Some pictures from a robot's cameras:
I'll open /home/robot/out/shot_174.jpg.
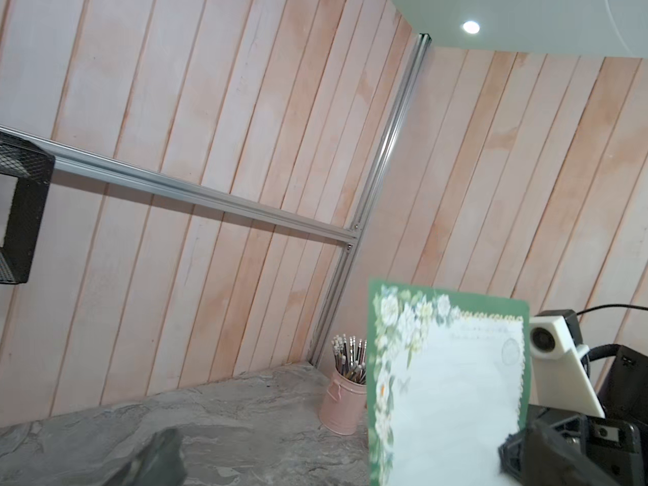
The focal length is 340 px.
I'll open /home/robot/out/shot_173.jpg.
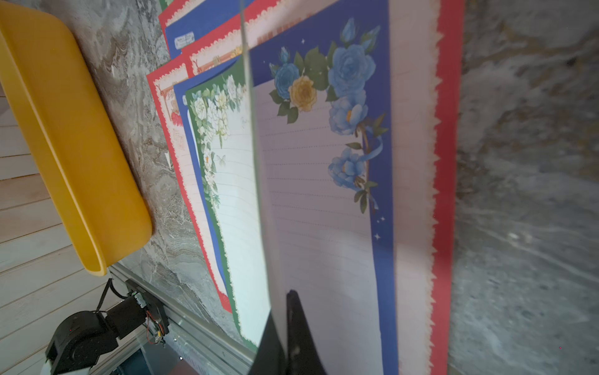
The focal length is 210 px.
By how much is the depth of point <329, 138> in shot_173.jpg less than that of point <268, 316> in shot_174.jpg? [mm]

734

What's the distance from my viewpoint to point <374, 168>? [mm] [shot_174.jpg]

956

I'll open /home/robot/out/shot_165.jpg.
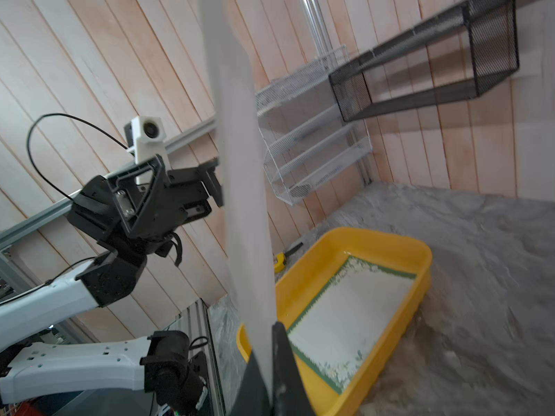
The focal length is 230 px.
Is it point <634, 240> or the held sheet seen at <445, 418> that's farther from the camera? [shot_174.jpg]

point <634, 240>

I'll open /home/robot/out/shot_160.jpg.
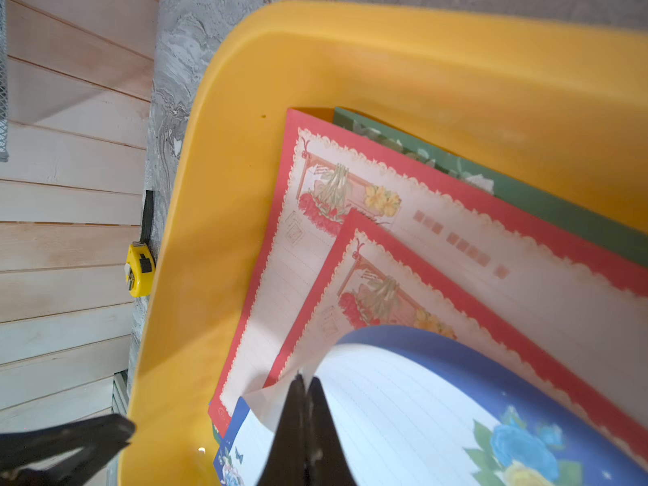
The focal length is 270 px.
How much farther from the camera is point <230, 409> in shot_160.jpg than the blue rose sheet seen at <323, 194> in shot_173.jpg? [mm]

89

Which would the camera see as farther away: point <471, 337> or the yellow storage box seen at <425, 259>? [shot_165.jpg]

yellow storage box seen at <425, 259>

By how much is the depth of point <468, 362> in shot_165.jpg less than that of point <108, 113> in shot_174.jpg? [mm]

187

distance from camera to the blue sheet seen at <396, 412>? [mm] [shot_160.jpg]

127

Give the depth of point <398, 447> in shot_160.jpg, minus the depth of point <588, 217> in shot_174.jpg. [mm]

-535

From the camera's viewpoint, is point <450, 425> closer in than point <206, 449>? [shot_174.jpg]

Yes

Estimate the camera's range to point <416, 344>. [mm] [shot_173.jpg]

120

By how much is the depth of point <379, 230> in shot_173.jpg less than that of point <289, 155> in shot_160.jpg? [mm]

36

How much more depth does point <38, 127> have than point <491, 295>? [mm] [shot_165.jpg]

152

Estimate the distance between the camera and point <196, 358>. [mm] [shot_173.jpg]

374

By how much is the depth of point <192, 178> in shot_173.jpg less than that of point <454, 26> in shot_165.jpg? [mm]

158

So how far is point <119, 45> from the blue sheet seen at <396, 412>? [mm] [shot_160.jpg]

491

